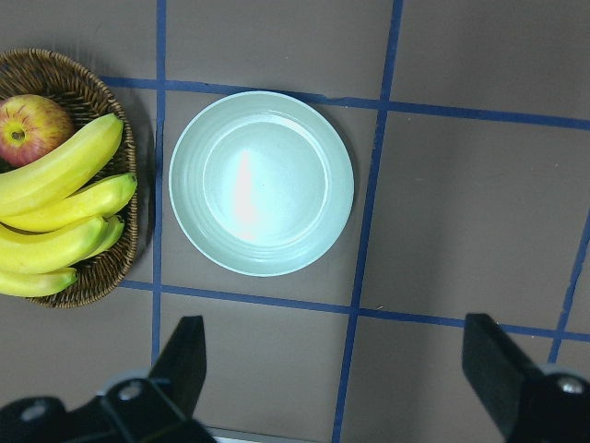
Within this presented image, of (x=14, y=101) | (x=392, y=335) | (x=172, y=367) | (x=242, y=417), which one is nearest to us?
(x=172, y=367)

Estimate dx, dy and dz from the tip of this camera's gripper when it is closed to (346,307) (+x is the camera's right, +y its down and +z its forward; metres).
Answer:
(0.040, 0.064, 0.350)

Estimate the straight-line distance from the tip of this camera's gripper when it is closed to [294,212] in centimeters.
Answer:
32.2

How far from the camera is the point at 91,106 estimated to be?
0.46 meters

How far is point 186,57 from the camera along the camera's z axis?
0.45 m

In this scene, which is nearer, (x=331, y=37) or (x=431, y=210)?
(x=331, y=37)

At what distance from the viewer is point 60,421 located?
94mm

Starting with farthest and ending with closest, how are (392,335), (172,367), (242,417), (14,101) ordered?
(242,417) > (392,335) > (14,101) > (172,367)

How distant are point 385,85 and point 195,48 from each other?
0.660 feet

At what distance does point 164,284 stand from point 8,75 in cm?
27.7

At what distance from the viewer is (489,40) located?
1.401 ft

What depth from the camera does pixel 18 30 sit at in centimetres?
45.7

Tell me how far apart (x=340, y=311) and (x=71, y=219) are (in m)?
0.31

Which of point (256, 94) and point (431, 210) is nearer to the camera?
point (256, 94)

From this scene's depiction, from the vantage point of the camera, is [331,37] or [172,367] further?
[331,37]

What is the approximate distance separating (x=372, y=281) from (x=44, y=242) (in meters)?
0.35

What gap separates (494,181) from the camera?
46.1 cm

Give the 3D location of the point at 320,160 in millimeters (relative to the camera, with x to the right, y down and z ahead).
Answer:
(19, -64, 458)

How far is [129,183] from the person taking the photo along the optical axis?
0.43 m

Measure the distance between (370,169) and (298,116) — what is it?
0.10 m

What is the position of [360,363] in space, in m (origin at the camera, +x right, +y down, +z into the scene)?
(0.071, 0.174, 0.526)

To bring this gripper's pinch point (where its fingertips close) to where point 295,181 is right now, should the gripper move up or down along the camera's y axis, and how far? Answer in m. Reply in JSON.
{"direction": "up", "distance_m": 0.081}

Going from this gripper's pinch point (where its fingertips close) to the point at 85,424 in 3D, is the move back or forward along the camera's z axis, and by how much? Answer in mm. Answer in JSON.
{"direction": "back", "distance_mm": 63}

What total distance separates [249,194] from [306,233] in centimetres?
7.6

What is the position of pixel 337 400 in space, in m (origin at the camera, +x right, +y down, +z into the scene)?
(0.044, 0.226, 0.542)

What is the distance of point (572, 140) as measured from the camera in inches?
17.54

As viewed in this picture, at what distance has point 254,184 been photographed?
473 mm
